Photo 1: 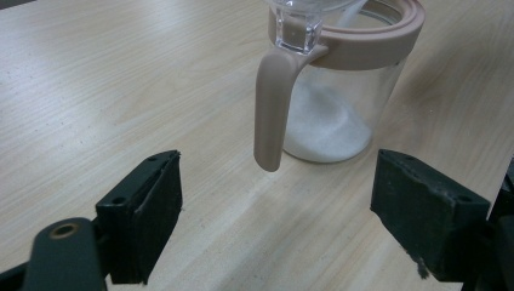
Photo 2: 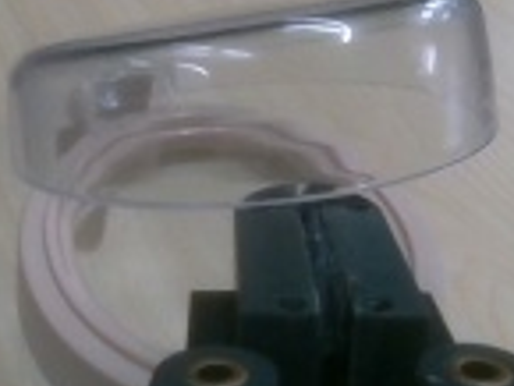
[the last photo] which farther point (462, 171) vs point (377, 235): Point (462, 171)
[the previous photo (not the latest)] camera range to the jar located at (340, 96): 0.141m
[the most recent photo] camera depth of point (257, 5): 0.390m
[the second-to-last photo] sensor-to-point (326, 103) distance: 0.146m
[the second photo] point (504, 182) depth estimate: 0.319m
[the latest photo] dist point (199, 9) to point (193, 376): 0.327m
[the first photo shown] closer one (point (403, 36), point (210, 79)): Point (403, 36)
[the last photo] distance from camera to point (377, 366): 0.076m
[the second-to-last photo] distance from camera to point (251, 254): 0.144m
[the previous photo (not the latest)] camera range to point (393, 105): 0.222m
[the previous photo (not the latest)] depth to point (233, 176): 0.177m
